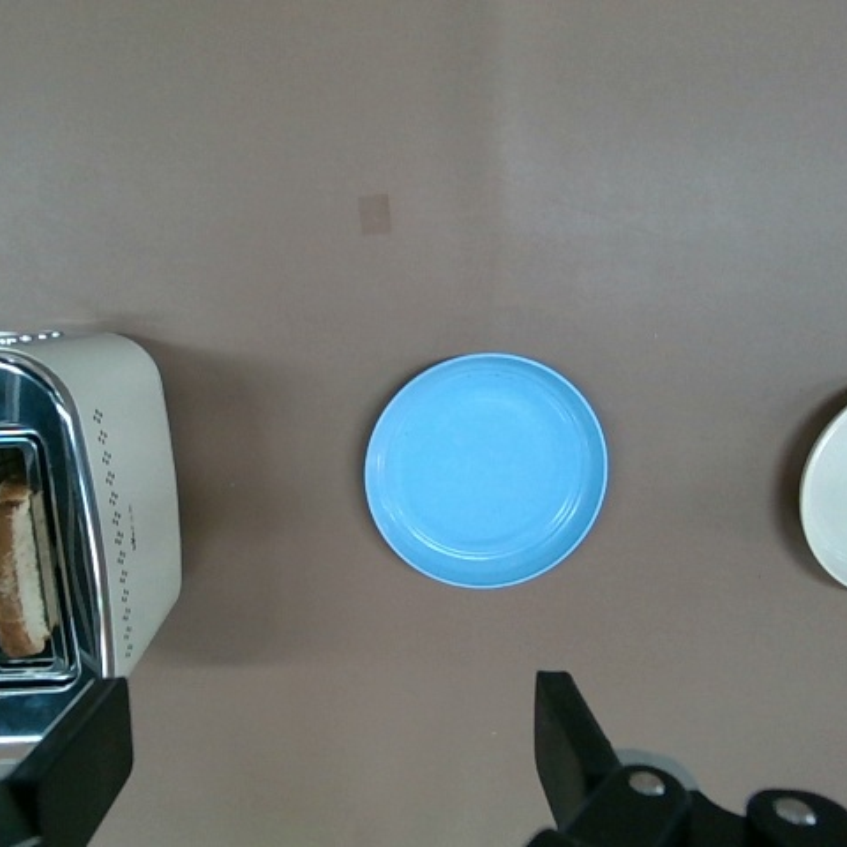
Which way should the gripper move sideways to bump into the toaster, right or left, from the camera's view?

Left

Should an alarm that triggers when the toaster is right of the gripper in the camera view stay silent?

Yes

